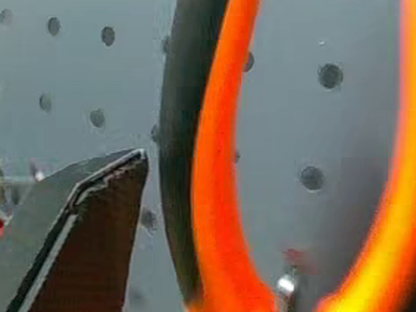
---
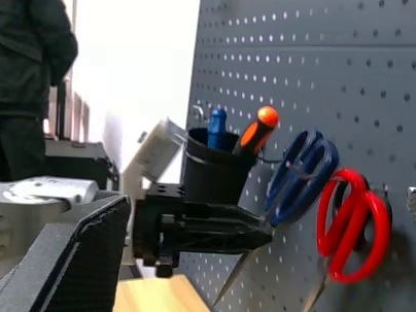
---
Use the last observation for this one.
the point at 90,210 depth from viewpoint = 8.8 centimeters.
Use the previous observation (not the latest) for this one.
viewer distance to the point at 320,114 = 13.6 centimeters.
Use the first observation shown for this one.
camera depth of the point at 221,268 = 10.3 centimeters.
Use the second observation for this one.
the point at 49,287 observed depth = 6.4 centimeters.
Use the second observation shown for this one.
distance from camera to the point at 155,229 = 29.8 centimeters.
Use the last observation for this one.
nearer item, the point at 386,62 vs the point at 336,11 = The point at 386,62.
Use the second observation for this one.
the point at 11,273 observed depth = 6.6 centimeters.
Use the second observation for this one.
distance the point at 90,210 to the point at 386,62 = 29.7 centimeters.
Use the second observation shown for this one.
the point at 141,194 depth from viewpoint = 31.4 centimeters.
